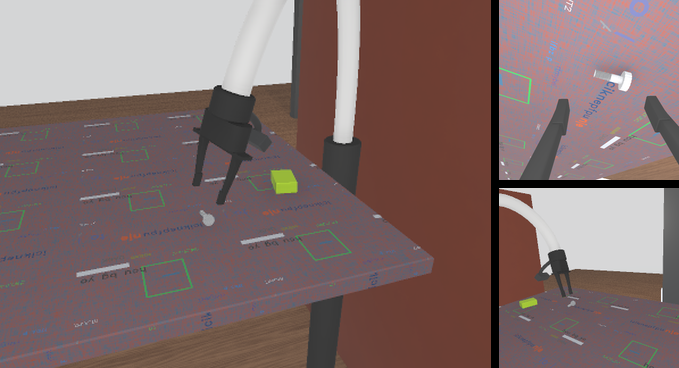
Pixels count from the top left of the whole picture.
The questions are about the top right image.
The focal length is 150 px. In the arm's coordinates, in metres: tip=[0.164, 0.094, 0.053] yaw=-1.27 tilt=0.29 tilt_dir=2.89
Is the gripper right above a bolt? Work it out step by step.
Bolt: at (621, 80)
Going straight down, the gripper lands at: (610, 64)
Error right in the picture ≈ 0.011 m
Error up in the picture ≈ -0.008 m
Picture right, in the arm's axes = (cos(yaw), sin(yaw)) = (cos(-1.27), sin(-1.27)) = (0.296, -0.955)
Picture up, in the arm's axes = (-sin(yaw), cos(yaw)) = (0.955, 0.296)
Move = error right · picture right + error up · picture up = 0.011 · (0.296, -0.955) + (-0.008) · (0.955, 0.296) = (-0.004, -0.013) m
New position = tip + move = (0.164, 0.094) + (-0.004, -0.013) = (0.160, 0.081) m
Length of the move = √((-0.004)² + (-0.013)²) = 0.014 m
Lined up (within 0.02 m)? 0.014 < 0.02, so yes
